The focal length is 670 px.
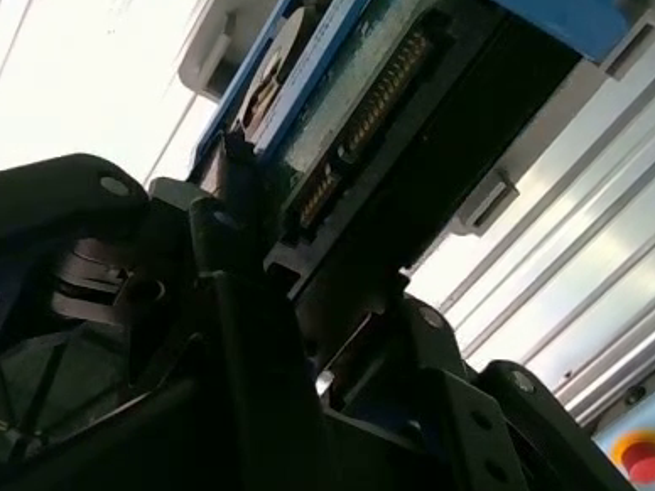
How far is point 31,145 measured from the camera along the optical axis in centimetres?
39.1

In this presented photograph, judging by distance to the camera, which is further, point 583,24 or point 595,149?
point 595,149

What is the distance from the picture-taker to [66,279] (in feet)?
0.332

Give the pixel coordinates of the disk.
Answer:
(387,66)

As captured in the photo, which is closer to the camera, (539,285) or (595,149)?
(595,149)

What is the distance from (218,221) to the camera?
11.5 centimetres

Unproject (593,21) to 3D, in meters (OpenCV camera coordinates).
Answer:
(0.038, -0.032, 0.101)

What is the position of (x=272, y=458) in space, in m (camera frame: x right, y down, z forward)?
(-0.006, 0.022, 0.070)

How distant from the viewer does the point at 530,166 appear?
0.415 meters

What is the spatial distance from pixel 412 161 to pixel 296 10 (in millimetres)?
96

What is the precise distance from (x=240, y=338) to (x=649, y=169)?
407 millimetres

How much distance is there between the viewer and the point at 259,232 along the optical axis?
0.125 m

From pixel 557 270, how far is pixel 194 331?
0.412m

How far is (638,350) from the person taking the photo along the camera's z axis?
0.509m

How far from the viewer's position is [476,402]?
10.2cm

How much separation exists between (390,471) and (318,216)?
0.161ft

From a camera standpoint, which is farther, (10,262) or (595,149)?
(595,149)

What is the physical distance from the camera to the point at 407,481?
0.284 ft
